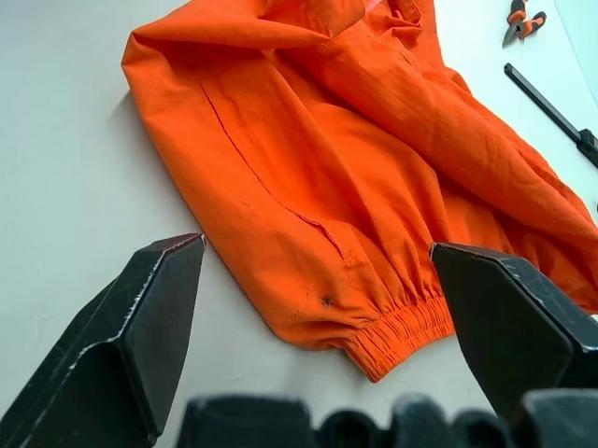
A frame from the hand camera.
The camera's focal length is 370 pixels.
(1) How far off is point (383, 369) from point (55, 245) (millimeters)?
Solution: 154 millimeters
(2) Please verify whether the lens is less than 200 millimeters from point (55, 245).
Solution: yes
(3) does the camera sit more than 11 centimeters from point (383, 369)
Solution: yes
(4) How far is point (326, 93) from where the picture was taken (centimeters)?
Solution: 23.6 centimeters
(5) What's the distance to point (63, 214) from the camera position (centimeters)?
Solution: 15.3 centimeters
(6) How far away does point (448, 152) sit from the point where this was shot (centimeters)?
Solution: 23.1 centimeters
